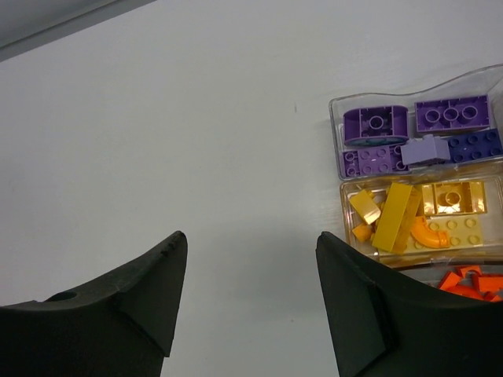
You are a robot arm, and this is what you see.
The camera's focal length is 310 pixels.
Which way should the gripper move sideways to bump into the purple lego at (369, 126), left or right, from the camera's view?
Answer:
Right.
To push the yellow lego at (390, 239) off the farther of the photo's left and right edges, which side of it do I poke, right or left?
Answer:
Right.
